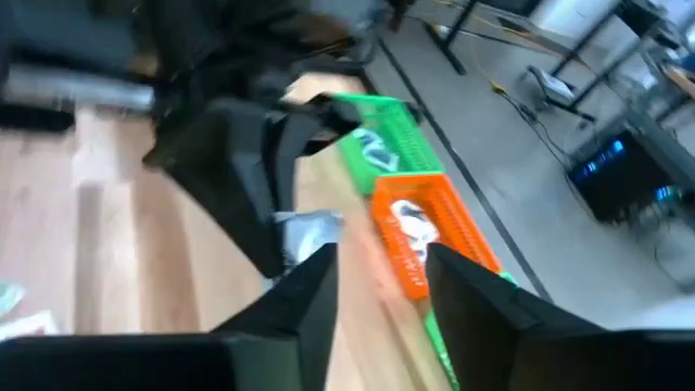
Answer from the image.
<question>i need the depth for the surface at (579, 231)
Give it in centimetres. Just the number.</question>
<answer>223.3</answer>
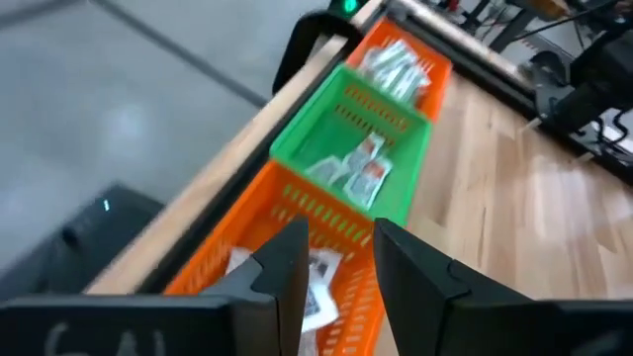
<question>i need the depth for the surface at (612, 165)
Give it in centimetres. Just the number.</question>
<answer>54.3</answer>
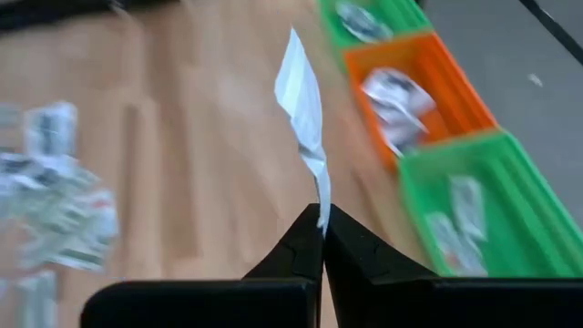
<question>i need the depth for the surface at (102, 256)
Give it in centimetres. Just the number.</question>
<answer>30.8</answer>
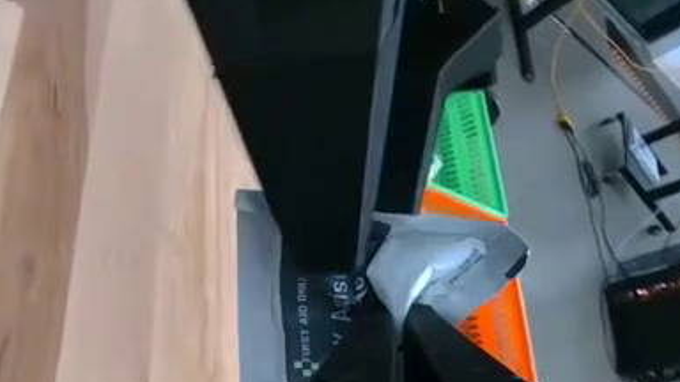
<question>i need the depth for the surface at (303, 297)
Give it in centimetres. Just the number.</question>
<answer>10.3</answer>
